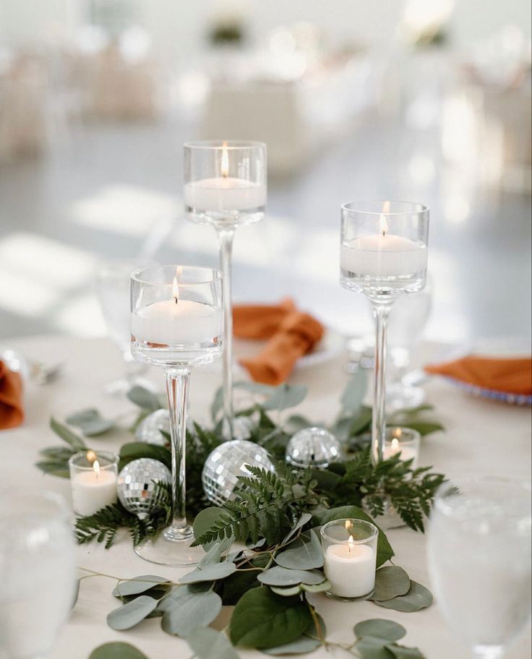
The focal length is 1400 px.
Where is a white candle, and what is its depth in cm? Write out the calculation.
Position in the image: (176, 323)
Endpoints: (131, 324), (221, 321)
Span in pixels = √((221 − 131)² + (324 − 321)²) = 90 px
True span ≈ 7.6 cm
Distance from the camera = focal length × true span / span in pixels = 1400 × 7.6 / 90 = 118.2 cm
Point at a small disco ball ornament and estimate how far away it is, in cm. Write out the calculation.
Position in the image: (230, 468)
Endpoints: (204, 492), (257, 444)
Span in pixels = √((257 − 204)² + (492 − 444)²) = 72 px
True span ≈ 6.4 cm
Distance from the camera = focal length × true span / span in pixels = 1400 × 6.4 / 72 = 124.4 cm
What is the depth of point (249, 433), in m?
1.405
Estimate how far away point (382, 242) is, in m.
1.265
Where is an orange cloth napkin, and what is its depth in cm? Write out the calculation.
Position in the image: (280, 340)
Endpoints: (267, 306), (285, 378)
Span in pixels = √((285 − 267)² + (378 − 306)²) = 74 px
True span ≈ 9.2 cm
Distance from the camera = focal length × true span / span in pixels = 1400 × 9.2 / 74 = 174.1 cm
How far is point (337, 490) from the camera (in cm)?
129.5
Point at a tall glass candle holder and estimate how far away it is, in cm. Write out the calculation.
Position in the image: (225, 210)
Endpoints: (225, 143), (229, 438)
Span in pixels = √((229 − 225)² + (438 − 143)²) = 295 px
True span ≈ 29.0 cm
Distance from the camera = focal length × true span / span in pixels = 1400 × 29.0 / 295 = 137.6 cm
